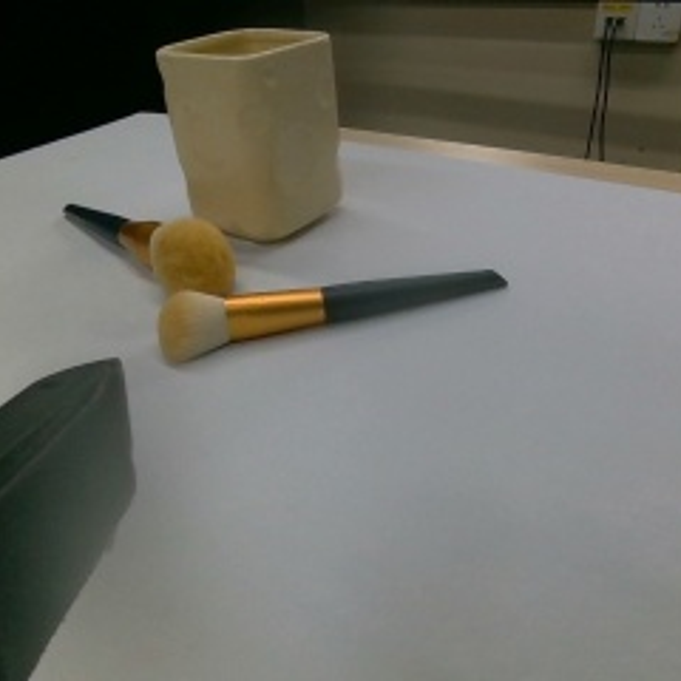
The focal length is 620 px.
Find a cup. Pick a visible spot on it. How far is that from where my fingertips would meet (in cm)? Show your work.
Where the fingertips would meet: pixel (416, 376), depth ≈ 11.2 cm
Cup: pixel (251, 78), depth ≈ 31.8 cm
Ahead = object depth - fingertip depth = 31.8 - 11.2 = 20.6 cm
Right of the fingertips ≈ -6.9 cm
Down from the fingertips ≈ -14.2 cm
Distance = √(ahead² + right² + down²) = √(20.6² + (-6.9)² + (-14.2)²) = 26.0 cm
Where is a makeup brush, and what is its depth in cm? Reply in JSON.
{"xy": [208, 322], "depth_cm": 27.5}
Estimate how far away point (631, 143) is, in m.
1.412
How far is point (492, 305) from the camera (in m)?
0.304
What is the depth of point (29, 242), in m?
0.405
